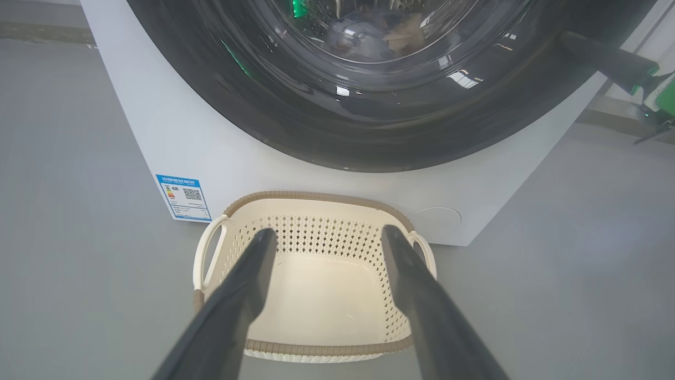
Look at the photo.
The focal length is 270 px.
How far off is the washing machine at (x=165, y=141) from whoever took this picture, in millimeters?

364 mm.

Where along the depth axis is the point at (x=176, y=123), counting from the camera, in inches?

13.5 in from the camera.

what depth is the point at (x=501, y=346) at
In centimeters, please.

It's roughly 42.5 cm from the lens.

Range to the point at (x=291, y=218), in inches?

I'd say 17.5 in.

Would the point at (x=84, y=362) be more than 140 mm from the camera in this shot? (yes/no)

Yes.

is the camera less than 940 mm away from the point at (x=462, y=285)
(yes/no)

Yes.

